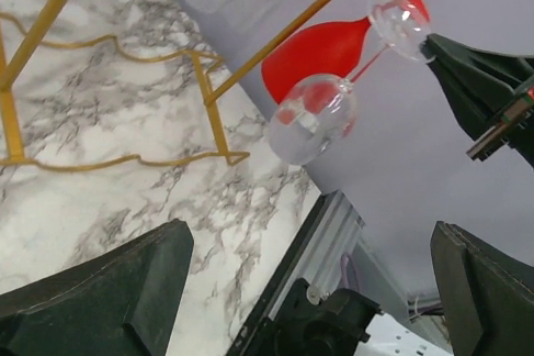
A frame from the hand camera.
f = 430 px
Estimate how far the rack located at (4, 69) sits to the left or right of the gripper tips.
29.4cm to the left
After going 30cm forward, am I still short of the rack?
no
